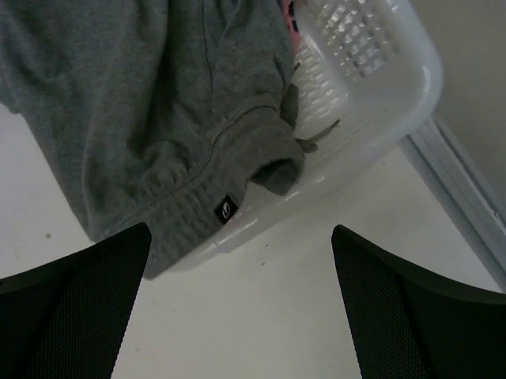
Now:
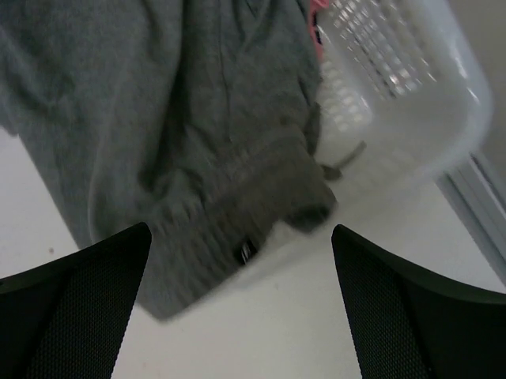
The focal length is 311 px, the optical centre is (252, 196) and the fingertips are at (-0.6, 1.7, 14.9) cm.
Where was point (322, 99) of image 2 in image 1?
[300, 84]
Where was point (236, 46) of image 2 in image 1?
[218, 31]
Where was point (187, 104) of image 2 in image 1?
[174, 83]
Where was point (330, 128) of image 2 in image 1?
[309, 110]
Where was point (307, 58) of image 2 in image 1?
[282, 40]
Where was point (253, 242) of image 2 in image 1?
[232, 199]
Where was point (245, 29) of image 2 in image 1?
[226, 16]
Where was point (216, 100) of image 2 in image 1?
[200, 80]
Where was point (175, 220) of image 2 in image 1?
[162, 184]
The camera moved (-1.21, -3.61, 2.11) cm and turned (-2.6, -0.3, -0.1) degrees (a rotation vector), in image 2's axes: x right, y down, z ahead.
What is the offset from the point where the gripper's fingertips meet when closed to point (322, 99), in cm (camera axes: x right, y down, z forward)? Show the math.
In image 1: (300, 84)
Lens distortion: small
With the camera's turn undone = (300, 84) rotated by (2.6, 0.3, 0.1) degrees = (303, 68)
Disparity in y = 68 - 99 = -31 px
Pixels from centre = 68 - 196 = -128 px
Depth = (focal length * move down - pixels from centre * move ahead) / disparity = (311 * (-3.61) - (-128) * 2.11) / (-31) = (-1122.71 - (-270.08)) / (-31) = -852.63 / (-31) = 27.5 cm
Right of the camera = (x - centre x) * depth / focal length = (322 - 252) * 27.5 / 311 = 6.2 cm
Down from the camera = (y - centre y) * depth / focal length = (99 - 196) * 27.5 / 311 = -8.6 cm
Offset = (right, down, depth) - fingertips = (6.2, -8.6, 27.5) - (-0.6, 1.7, 14.9) = (6.8, -10.3, 12.6) cm
Between the fingers? no
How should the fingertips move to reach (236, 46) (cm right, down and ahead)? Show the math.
In image 1: (218, 31)
Lens distortion: small
With the camera's turn undone = (218, 31) rotated by (2.6, 0.3, 0.1) degrees = (219, 12)
Disparity in y = 12 - 46 = -34 px
Pixels from centre = 12 - 196 = -184 px
Depth = (focal length * move down - pixels from centre * move ahead) / disparity = (311 * (-3.61) - (-184) * 2.11) / (-34) = (-1122.71 - (-388.24)) / (-34) = -734.47 / (-34) = 21.6 cm
Right of the camera = (x - centre x) * depth / focal length = (236 - 252) * 21.6 / 311 = -1.1 cm
Down from the camera = (y - centre y) * depth / focal length = (46 - 196) * 21.6 / 311 = -10.4 cm
Offset = (right, down, depth) - fingertips = (-1.1, -10.4, 21.6) - (-0.6, 1.7, 14.9) = (-0.5, -12.1, 6.7) cm
Between the fingers? no
